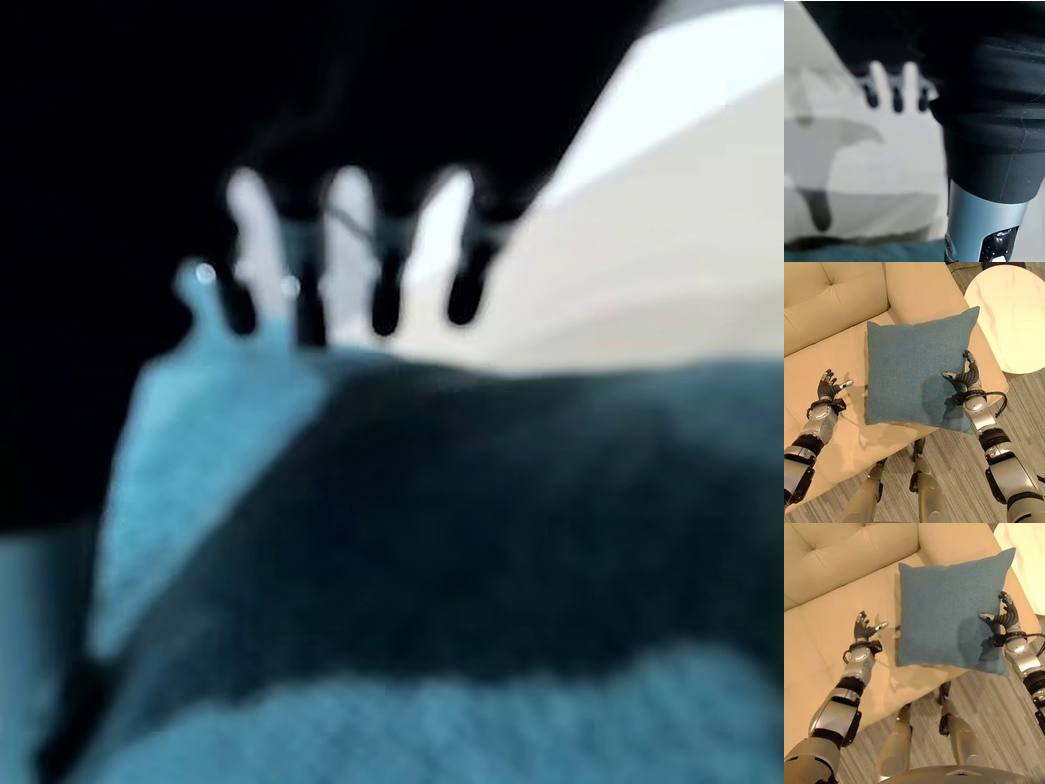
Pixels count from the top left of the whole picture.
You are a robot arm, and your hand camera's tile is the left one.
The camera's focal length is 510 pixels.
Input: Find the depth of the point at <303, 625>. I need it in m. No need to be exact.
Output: ~0.07 m.
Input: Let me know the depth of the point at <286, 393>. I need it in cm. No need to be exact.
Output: ~13 cm.
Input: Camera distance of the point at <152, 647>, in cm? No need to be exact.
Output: ~8 cm.
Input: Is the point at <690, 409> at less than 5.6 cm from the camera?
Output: Nope.
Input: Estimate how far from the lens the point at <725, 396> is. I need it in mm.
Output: ~80 mm.
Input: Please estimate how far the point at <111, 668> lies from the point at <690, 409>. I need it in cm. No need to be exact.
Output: ~10 cm.
